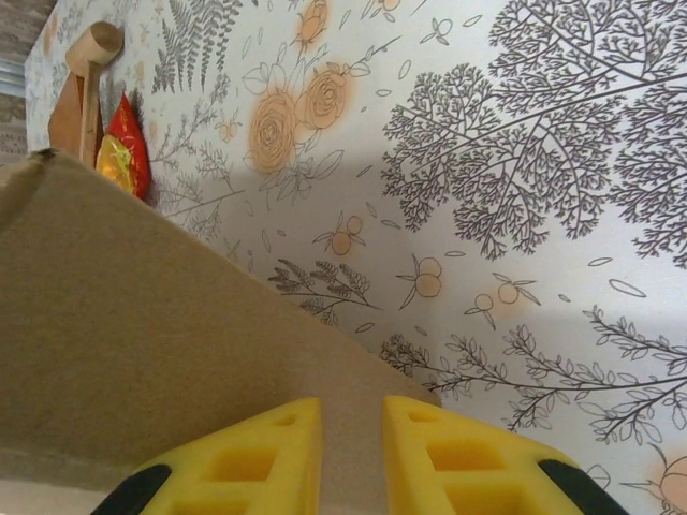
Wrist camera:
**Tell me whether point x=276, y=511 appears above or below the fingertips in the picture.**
below

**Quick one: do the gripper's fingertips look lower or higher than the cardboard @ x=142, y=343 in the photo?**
lower

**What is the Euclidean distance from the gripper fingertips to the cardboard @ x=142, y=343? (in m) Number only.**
0.047

